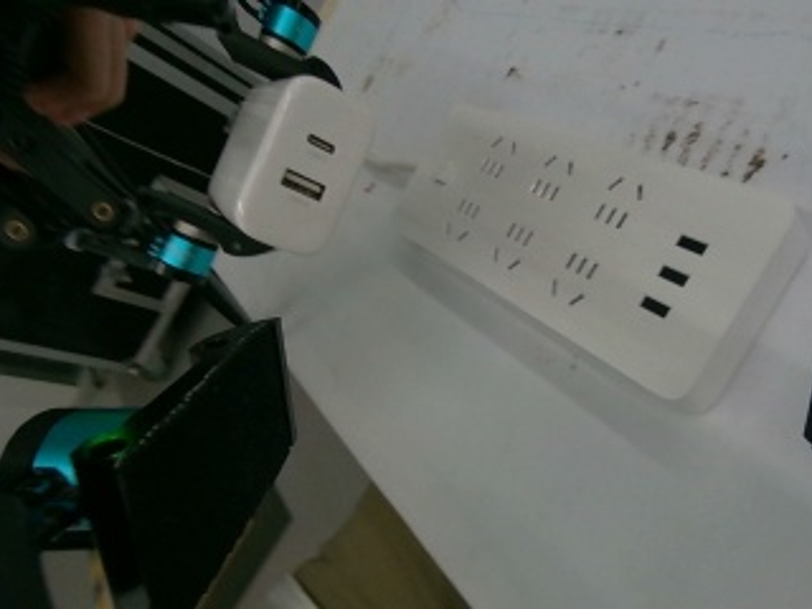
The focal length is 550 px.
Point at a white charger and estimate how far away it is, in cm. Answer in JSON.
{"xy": [298, 145], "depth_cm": 14.8}
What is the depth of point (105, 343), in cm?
216.5
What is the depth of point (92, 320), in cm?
210.8
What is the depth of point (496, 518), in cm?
26.3
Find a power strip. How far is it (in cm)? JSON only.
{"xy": [640, 252], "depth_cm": 22.8}
